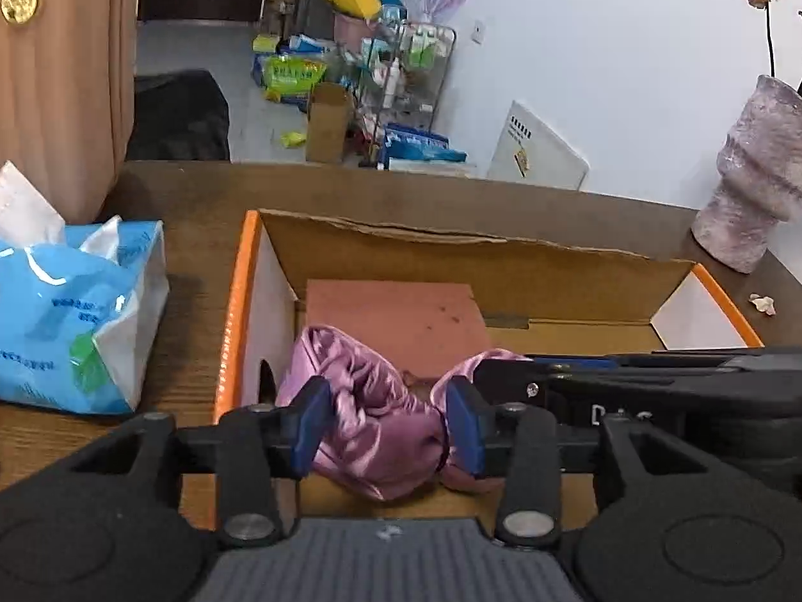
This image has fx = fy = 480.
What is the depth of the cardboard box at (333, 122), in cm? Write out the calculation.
Real size ≈ 17.5 cm
Edges: (308, 121), (349, 124)
Size in pixels = √((349 - 308)² + (124 - 121)²) = 41 px
Distance = focal length × real size / size in pixels = 480 × 17.5 / 41 = 204.9 cm
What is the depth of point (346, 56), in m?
2.29
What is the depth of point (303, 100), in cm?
240.1
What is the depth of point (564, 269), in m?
0.31
